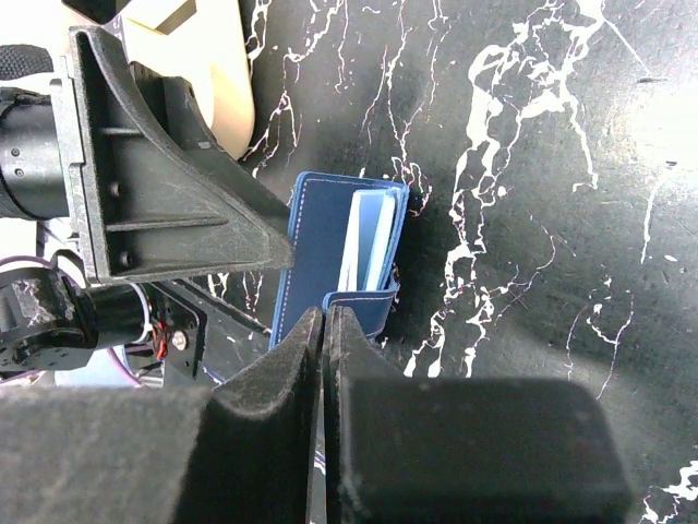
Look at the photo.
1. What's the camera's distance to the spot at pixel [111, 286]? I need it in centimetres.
The spot at pixel [111, 286] sits about 42.2 cm away.
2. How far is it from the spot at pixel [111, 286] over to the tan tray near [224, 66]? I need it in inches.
approx 9.8 in
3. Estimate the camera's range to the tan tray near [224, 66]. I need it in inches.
The camera is 11.9 in from the tan tray near [224, 66].
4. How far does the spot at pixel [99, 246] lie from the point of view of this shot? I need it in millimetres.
The camera is 176 mm from the spot at pixel [99, 246].
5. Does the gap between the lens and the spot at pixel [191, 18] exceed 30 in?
No.
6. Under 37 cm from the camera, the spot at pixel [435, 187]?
Yes.
